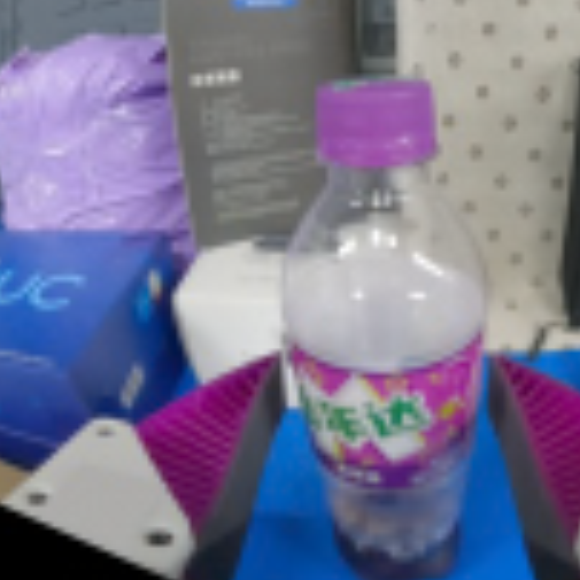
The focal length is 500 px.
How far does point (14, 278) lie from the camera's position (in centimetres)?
32.4

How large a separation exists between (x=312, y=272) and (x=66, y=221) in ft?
1.120

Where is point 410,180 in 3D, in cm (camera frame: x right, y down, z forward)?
(2.9, -2.6, 11.9)

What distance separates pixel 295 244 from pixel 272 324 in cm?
18.9

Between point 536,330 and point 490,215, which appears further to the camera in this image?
point 490,215

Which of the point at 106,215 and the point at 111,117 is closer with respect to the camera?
the point at 111,117

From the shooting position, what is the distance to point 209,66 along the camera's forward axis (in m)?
0.312

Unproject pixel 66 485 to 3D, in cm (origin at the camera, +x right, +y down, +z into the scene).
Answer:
(-4.8, 4.3, 9.1)

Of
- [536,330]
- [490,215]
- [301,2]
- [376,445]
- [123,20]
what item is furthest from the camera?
[123,20]

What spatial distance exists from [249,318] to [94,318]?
98 mm

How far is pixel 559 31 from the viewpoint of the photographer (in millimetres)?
287

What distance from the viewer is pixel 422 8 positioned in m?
0.250

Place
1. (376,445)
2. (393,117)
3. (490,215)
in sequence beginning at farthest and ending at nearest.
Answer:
(490,215)
(376,445)
(393,117)

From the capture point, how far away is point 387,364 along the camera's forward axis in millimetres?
124

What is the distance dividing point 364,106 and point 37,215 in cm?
38.5

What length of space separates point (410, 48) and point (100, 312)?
0.788 feet

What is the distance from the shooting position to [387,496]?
15.8 cm

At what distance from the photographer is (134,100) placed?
359 mm

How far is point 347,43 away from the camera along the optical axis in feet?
1.060

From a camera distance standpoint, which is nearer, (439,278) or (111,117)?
(439,278)

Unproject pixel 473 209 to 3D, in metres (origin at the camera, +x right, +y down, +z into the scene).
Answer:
(0.148, -0.062, 0.383)

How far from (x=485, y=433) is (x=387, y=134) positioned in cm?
25.6

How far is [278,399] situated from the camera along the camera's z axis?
6.17 inches
